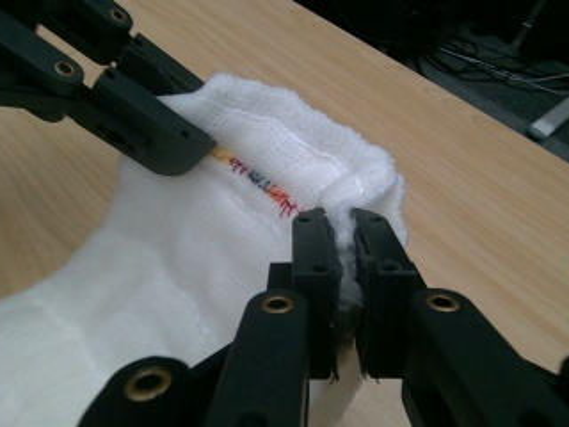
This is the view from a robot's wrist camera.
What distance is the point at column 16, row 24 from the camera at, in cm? In camera coordinates, the point at column 16, row 24 has a depth of 10.7 cm.
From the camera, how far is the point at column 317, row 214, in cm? The depth of the point at column 317, row 214 is 9.6 cm.
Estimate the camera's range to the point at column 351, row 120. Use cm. The point at column 351, row 120 appears at a camera distance of 29.0 cm.
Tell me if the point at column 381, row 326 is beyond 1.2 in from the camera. Yes.
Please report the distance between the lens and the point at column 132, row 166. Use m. Along the camera's viewing axis, the point at column 132, row 166 is 0.142 m out.
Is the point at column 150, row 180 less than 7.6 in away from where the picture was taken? Yes.
